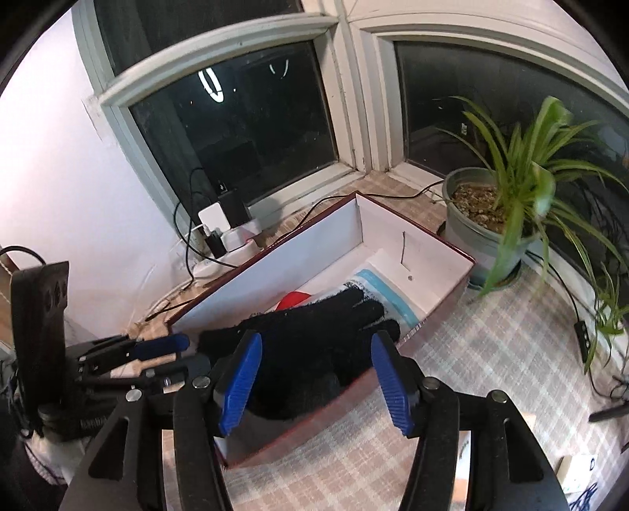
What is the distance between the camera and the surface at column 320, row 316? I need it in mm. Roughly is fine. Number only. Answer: 243
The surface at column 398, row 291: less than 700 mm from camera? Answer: yes
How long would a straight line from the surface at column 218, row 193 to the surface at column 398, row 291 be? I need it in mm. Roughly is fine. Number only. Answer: 330
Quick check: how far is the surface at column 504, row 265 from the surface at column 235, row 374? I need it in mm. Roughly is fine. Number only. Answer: 206
